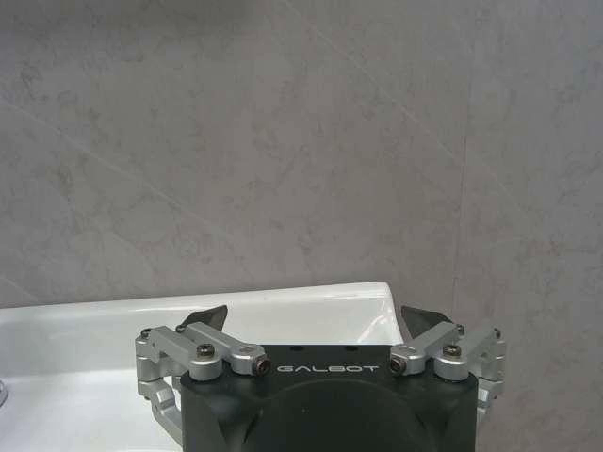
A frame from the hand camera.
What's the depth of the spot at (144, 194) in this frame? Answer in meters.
0.351 meters.
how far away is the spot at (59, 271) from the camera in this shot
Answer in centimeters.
37.4 centimeters.
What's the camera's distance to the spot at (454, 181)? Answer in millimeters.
362 millimeters.
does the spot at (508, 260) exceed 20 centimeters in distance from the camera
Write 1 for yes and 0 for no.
1
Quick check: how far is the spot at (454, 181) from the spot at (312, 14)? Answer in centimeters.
20.3 centimeters.
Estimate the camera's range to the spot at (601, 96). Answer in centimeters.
33.9 centimeters.
